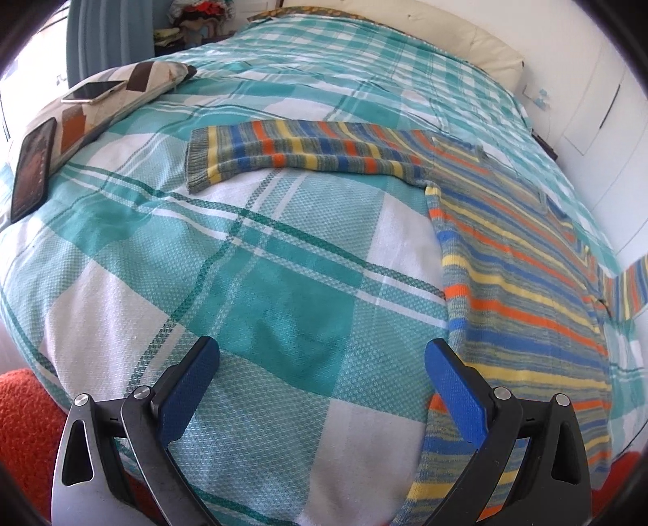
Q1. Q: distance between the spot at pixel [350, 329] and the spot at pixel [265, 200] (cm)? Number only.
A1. 11.1

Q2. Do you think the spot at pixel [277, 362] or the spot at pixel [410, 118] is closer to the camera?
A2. spot at pixel [277, 362]

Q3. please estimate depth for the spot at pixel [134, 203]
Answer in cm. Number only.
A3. 16.7

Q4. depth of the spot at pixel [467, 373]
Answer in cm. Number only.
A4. 7.6

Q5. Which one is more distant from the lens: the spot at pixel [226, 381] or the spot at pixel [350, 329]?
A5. spot at pixel [350, 329]

